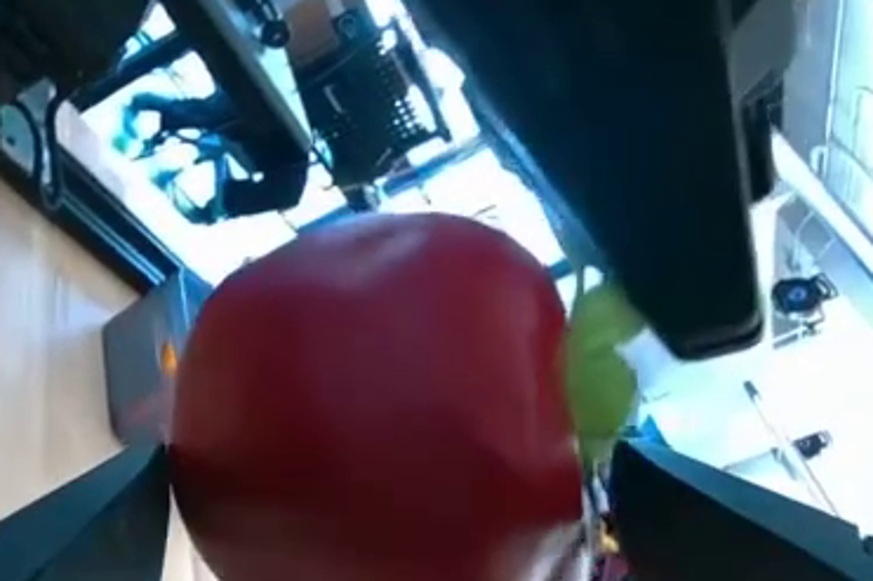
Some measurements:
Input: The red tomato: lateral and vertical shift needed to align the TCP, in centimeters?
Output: left by 0.5 centimetres, up by 1.0 centimetres
